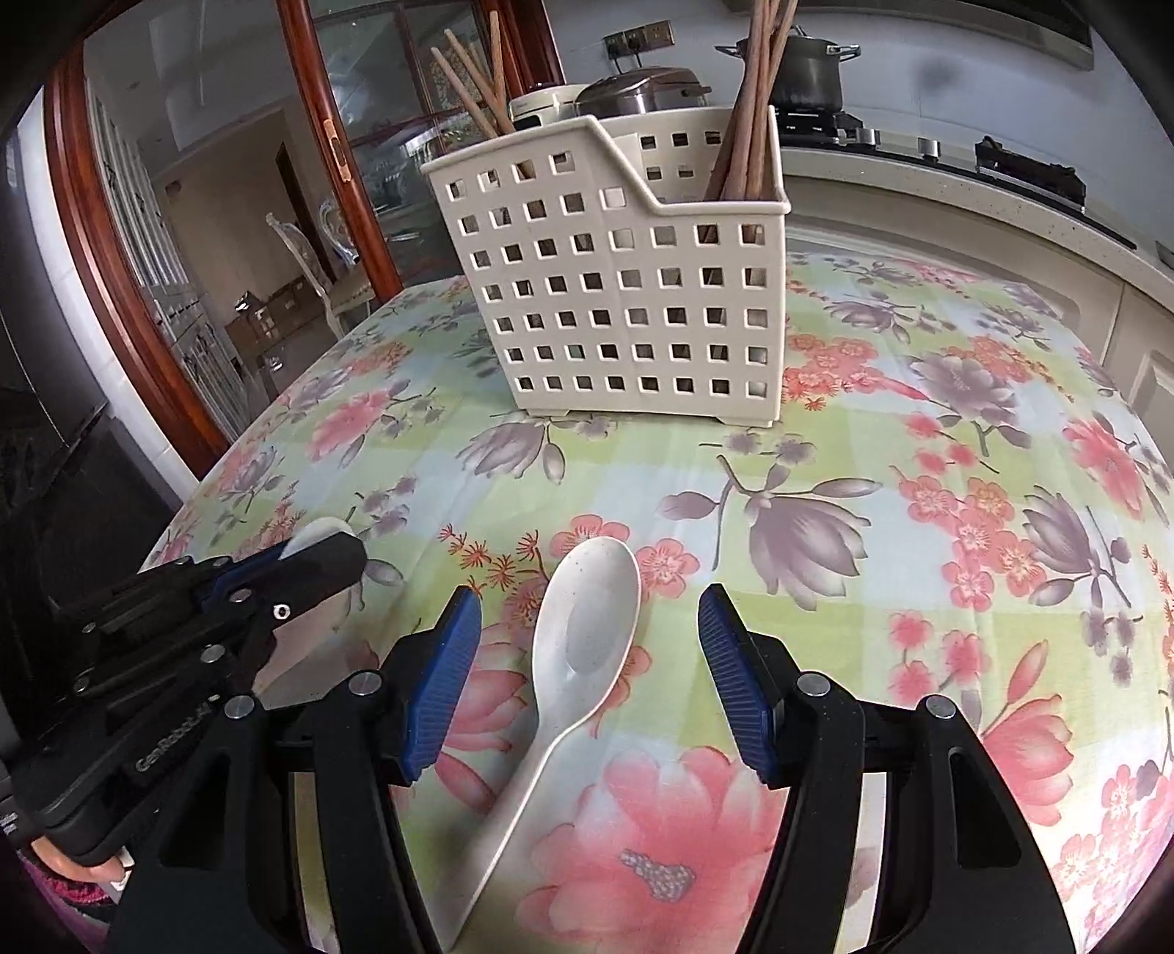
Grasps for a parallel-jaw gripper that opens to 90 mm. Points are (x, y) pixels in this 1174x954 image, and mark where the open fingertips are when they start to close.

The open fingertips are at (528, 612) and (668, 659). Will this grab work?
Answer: Yes

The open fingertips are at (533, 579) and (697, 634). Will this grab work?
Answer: Yes

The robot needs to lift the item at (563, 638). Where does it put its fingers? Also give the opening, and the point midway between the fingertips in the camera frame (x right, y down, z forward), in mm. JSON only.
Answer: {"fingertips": [[522, 617], [670, 661]], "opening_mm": 55, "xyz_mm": [1, 51, 145]}

